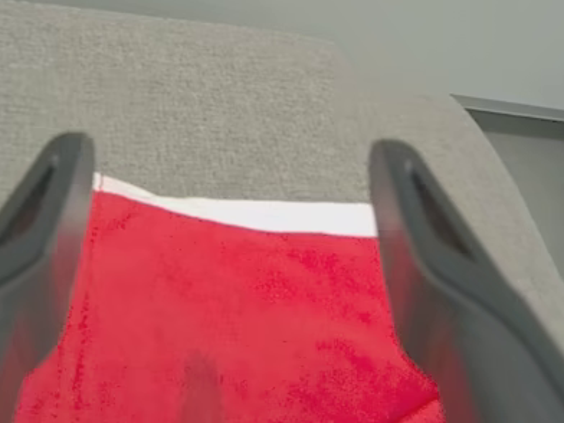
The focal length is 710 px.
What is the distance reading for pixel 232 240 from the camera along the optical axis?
0.767 feet

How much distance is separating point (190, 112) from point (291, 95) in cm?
4.9

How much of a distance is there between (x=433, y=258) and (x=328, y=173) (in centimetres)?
19.5

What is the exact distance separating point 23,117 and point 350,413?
0.476ft

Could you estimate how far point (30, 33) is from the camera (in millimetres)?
266

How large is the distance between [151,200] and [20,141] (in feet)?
0.161

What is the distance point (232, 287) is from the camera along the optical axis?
0.224 m

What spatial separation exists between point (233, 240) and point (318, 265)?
2.9 centimetres

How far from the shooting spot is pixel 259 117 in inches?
11.10

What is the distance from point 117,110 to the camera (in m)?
0.257

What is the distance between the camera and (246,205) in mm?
252

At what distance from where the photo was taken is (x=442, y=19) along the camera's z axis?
70.6cm

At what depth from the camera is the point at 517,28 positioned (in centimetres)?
73.8

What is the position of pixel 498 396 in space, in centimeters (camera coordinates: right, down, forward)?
(2.1, 1.7, 7.1)

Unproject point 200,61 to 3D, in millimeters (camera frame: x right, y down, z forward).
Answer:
(-34, -64, 290)

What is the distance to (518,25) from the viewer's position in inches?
28.90

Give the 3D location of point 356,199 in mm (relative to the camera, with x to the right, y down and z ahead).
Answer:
(28, -5, 274)
